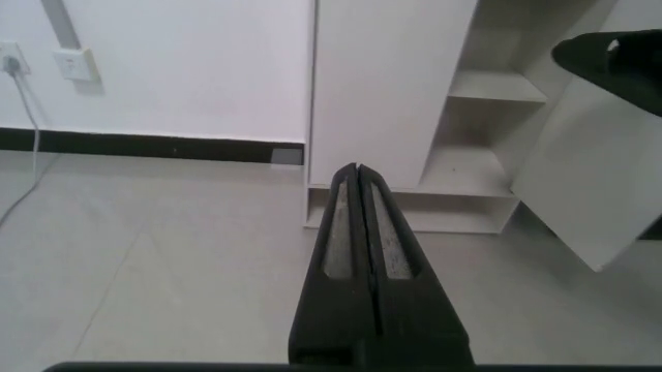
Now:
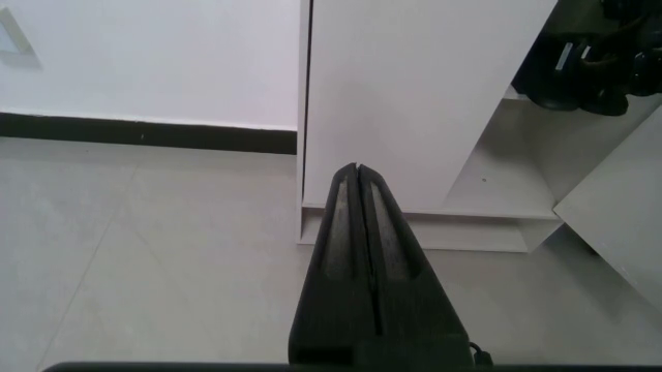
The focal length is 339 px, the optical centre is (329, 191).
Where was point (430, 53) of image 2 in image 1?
[396, 59]
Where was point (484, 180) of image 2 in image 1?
[452, 169]
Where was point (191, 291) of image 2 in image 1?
[219, 261]
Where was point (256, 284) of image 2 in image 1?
[272, 256]
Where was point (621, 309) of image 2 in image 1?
[575, 273]
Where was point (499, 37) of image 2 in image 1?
[440, 48]
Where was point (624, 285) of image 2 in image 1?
[577, 256]
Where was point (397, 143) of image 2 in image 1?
[380, 128]
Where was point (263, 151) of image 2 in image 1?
[274, 161]
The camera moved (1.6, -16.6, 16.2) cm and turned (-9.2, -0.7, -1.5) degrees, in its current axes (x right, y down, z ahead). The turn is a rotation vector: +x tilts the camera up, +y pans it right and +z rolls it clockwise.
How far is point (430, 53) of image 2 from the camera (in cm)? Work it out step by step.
Same point in image 1: (396, 59)
Lens distortion: small
Without the rotation = (396, 59) rotated by (9.2, 0.7, 1.5) degrees = (410, -7)
Parallax in y = -7 - 53 = -60 px
Pixels from centre = -7 - 191 = -198 px
Depth = (focal length * move down - pixels from centre * move ahead) / parallax = (339 * (-16.6) - (-198) * 16.2) / (-60) = (-5627.4 - (-3207.6)) / (-60) = -2419.8 / (-60) = 40.3 cm
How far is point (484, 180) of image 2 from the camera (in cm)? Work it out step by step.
Same point in image 1: (452, 169)
Lens distortion: small
Without the rotation = (452, 169) rotated by (9.2, 0.7, 1.5) degrees = (461, 116)
Parallax in y = 116 - 180 = -64 px
Pixels from centre = 116 - 191 = -75 px
Depth = (focal length * move down - pixels from centre * move ahead) / parallax = (339 * (-16.6) - (-75) * 16.2) / (-64) = (-5627.4 - (-1215)) / (-64) = -4412.4 / (-64) = 68.9 cm
